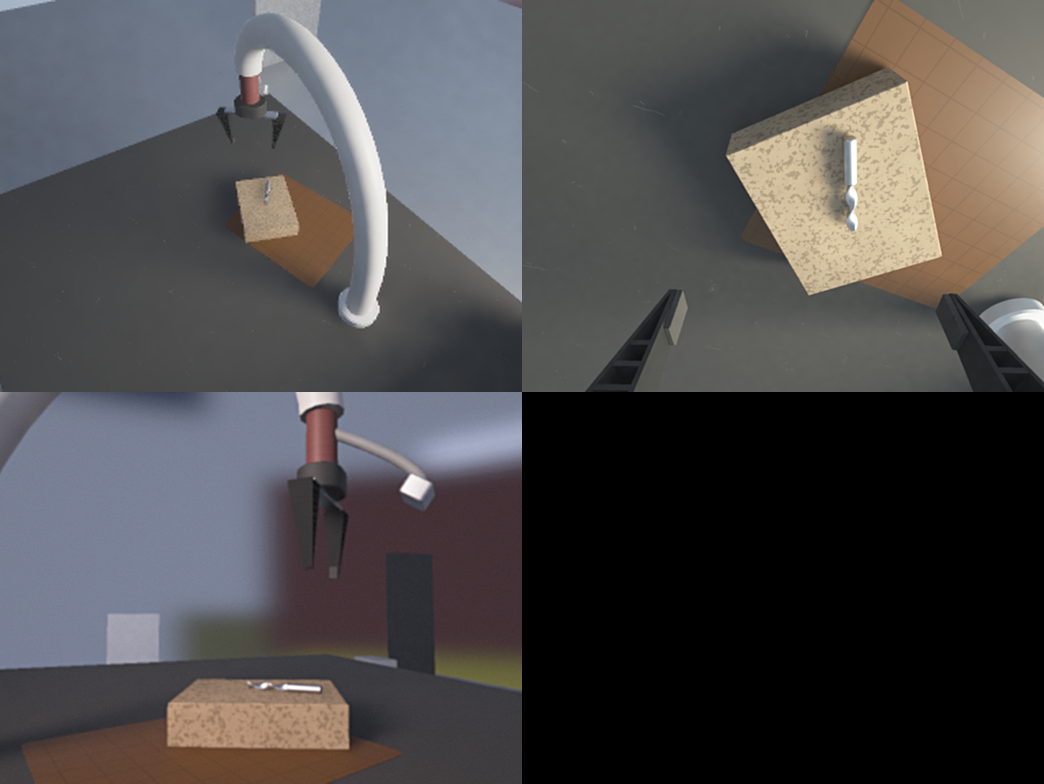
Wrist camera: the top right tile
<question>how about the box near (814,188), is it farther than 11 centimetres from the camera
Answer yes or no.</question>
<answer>Yes</answer>
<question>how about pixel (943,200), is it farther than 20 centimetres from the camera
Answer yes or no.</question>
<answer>Yes</answer>
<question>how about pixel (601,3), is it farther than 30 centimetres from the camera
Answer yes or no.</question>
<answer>No</answer>
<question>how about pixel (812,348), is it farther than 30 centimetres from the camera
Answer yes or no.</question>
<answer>Yes</answer>
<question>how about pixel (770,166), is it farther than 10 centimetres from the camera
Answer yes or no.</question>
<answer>Yes</answer>
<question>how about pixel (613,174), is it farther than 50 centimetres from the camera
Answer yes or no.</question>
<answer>No</answer>
